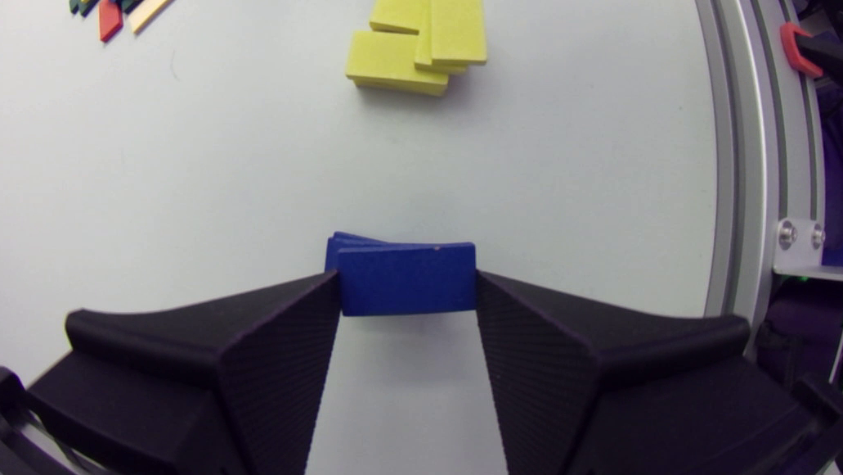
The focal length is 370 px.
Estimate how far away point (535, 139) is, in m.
0.16
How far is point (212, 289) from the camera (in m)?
0.17
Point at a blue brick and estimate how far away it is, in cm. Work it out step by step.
Location: (405, 277)
Edge pixels: (405, 245), (408, 314)
Apparent size = sqrt((408 - 405)^2 + (314 - 245)^2) = 69 px
Real size ≈ 2.8 cm
Distance from the camera = focal length * real size / apparent size = 370 * 2.8 / 69 = 15.0 cm
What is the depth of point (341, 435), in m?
0.15
